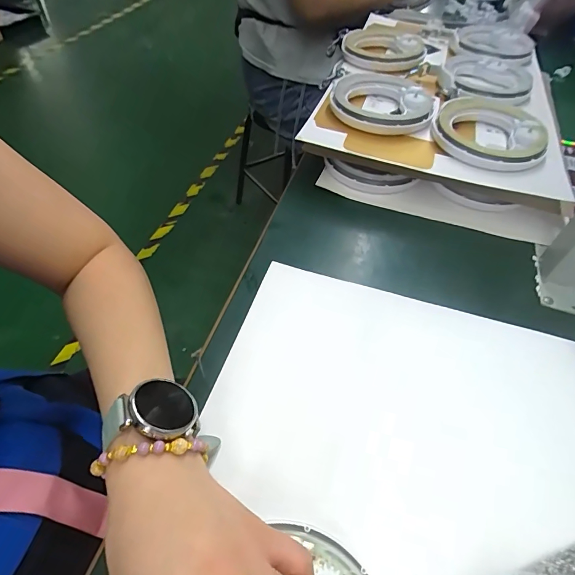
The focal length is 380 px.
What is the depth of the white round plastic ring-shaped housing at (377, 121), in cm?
48.8
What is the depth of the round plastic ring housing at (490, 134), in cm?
45.7
